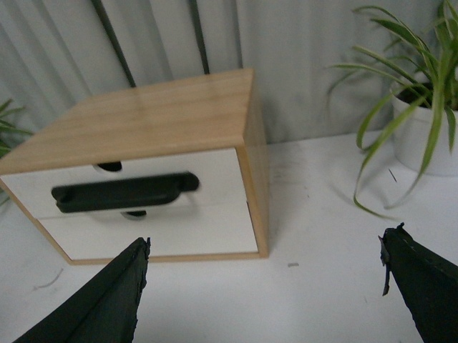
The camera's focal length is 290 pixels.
**Question:** For the quickest grab of the handle, should the gripper parked at the right or left edge of the picture be used?
**Answer:** left

**Question:** Would the handle be cut away before the middle if you cropped the photo bit by bit from its right side?
**Answer:** no

